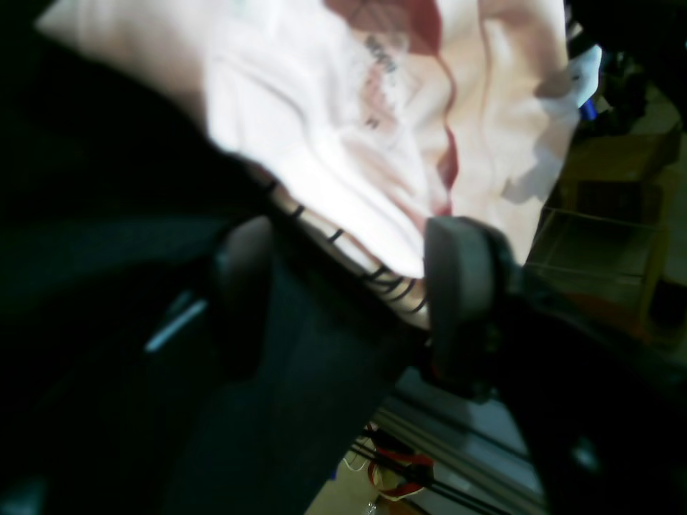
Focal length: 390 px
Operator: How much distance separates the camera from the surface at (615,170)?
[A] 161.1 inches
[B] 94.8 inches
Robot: B
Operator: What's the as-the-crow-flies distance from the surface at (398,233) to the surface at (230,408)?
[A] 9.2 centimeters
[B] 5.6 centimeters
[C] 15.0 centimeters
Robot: A
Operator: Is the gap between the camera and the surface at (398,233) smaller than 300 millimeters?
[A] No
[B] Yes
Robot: B
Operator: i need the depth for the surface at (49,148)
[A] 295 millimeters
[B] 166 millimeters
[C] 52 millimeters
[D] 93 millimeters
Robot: D
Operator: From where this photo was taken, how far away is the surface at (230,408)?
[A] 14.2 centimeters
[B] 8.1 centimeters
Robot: A
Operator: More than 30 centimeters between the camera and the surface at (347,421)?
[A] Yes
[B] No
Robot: B
